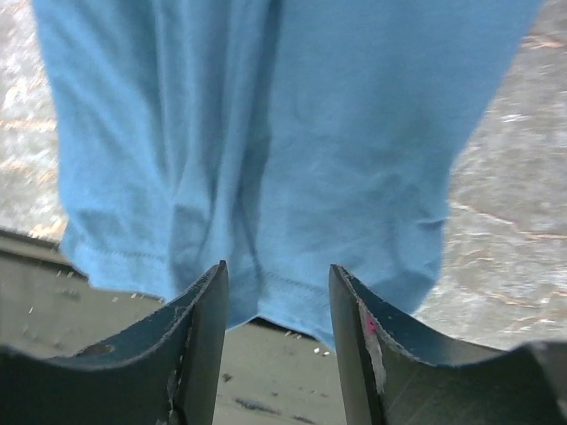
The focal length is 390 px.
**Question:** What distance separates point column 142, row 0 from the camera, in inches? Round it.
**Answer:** It's 7 in away.

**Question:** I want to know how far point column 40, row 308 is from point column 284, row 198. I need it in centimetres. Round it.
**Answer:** They're about 20 cm apart.

